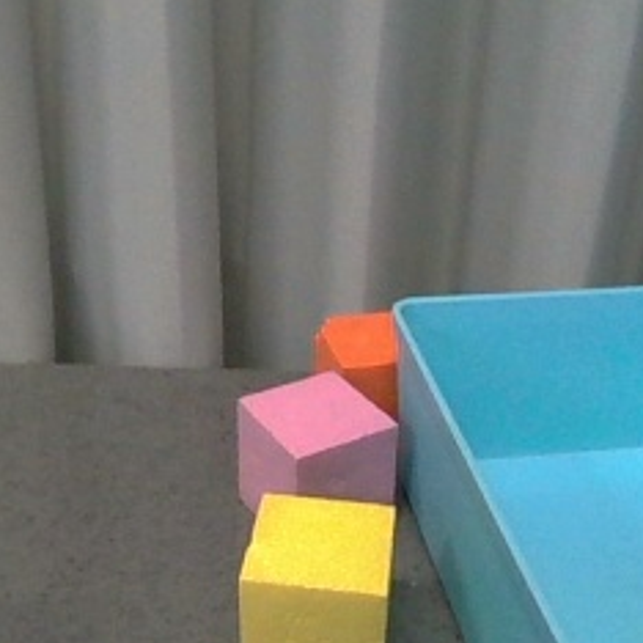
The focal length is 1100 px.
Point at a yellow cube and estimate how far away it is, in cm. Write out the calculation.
Location: (317, 561)
Edges: (239, 592), (387, 604)
Size in pixels = √((387 − 239)² + (604 − 592)²) = 148 px
True size ≈ 5.7 cm
Distance from the camera = focal length × true size / size in pixels = 1100 × 5.7 / 148 = 42.4 cm
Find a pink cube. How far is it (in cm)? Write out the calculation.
Location: (311, 438)
Edges: (240, 441), (397, 435)
Size in pixels = √((397 − 240)² + (441 − 435)²) = 157 px
True size ≈ 7.6 cm
Distance from the camera = focal length × true size / size in pixels = 1100 × 7.6 / 157 = 53.2 cm
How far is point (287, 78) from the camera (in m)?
0.650
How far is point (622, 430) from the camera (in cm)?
60.2
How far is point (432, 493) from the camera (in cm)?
50.3
